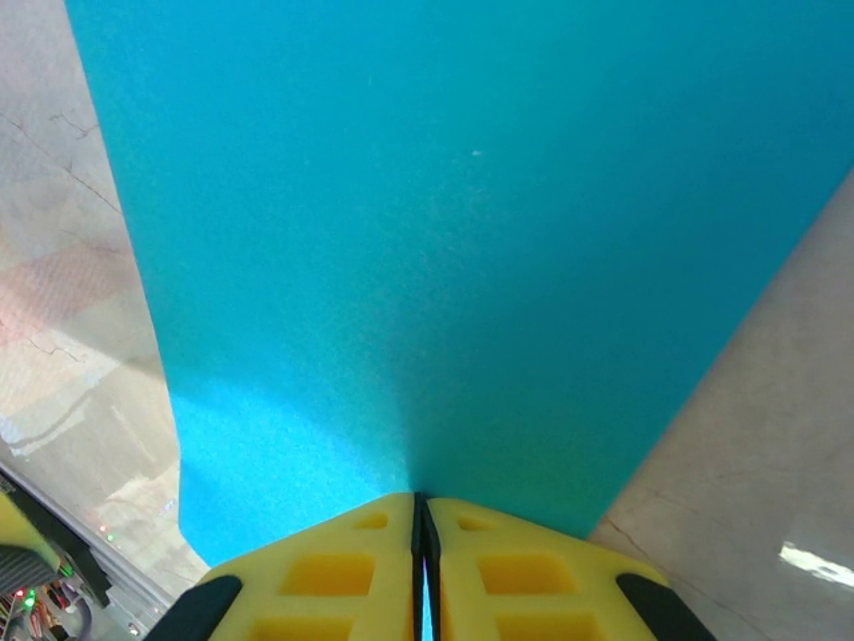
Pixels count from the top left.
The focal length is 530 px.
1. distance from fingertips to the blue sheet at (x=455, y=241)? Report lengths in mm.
The gap is 55 mm.
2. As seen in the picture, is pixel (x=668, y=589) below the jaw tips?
Yes.
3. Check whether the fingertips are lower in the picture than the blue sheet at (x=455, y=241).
Yes.
